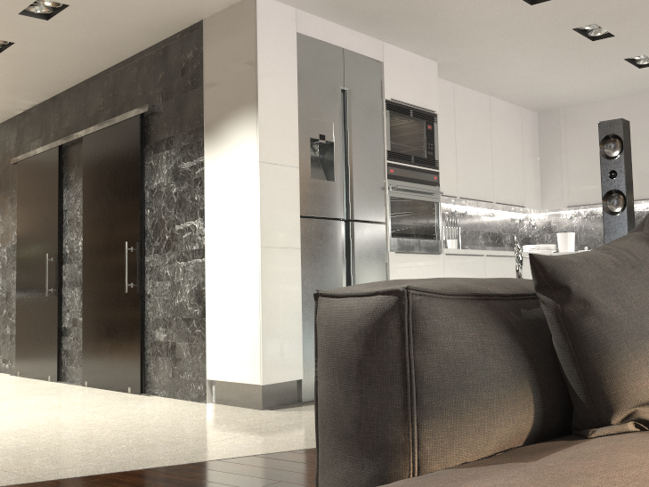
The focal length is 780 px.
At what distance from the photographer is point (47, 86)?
7.04 m

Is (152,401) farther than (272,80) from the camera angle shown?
Yes

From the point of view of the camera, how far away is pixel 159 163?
18.8 ft

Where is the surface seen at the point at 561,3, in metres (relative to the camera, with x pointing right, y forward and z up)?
(1.52, 4.88, 1.56)

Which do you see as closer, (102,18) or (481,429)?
(481,429)

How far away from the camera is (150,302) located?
19.0 feet

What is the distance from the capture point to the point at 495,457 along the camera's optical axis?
127 cm

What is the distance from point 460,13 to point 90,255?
3472 mm

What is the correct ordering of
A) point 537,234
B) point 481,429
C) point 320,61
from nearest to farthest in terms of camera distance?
point 481,429
point 320,61
point 537,234

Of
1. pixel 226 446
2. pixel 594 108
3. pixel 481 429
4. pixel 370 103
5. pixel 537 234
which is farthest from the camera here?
pixel 537 234

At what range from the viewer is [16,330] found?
307 inches

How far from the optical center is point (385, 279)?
18.3 ft

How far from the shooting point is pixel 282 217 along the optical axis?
487 cm

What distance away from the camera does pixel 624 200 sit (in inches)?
106

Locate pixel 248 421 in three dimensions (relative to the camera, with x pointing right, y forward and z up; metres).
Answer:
(-0.40, 4.32, -0.95)

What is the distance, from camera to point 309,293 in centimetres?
501

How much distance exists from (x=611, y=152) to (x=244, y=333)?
2727 millimetres

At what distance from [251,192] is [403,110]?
1618mm

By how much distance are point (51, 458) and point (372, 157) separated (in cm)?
290

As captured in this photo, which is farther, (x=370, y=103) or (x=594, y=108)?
(x=594, y=108)

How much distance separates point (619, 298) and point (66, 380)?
20.7 ft

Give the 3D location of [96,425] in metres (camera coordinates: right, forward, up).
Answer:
(-1.22, 4.49, -0.98)

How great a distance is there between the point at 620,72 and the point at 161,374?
4.43 m
